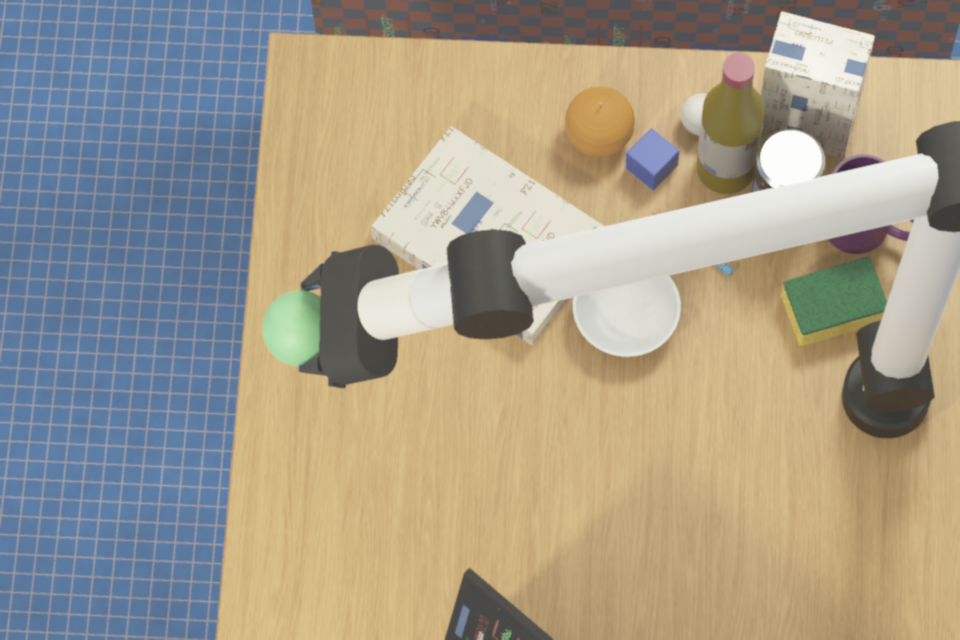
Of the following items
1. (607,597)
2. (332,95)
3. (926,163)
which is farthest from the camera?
(332,95)

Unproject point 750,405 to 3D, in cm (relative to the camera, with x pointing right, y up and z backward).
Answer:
(26.5, -8.4, -302.5)

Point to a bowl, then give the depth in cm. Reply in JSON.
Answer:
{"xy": [629, 316], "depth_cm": 305.7}

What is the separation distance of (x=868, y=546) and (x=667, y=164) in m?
0.432

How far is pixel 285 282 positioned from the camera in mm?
3083

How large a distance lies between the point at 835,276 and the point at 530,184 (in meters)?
0.316

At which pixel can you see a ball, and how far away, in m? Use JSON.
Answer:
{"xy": [293, 327], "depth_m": 2.677}

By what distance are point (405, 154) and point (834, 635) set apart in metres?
0.652

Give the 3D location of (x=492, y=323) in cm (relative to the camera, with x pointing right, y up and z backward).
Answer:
(1.0, -0.3, -251.9)

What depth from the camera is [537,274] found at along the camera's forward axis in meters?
2.510

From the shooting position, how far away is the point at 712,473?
3001 millimetres

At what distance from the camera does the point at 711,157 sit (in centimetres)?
303.9

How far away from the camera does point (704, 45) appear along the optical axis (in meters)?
3.755

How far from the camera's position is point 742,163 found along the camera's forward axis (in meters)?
3.042

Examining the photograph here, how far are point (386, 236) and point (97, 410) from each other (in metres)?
0.883

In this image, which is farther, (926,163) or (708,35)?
(708,35)

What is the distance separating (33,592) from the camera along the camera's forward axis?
3754mm

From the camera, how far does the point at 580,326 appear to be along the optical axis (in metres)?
3.030

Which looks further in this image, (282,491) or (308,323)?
(282,491)
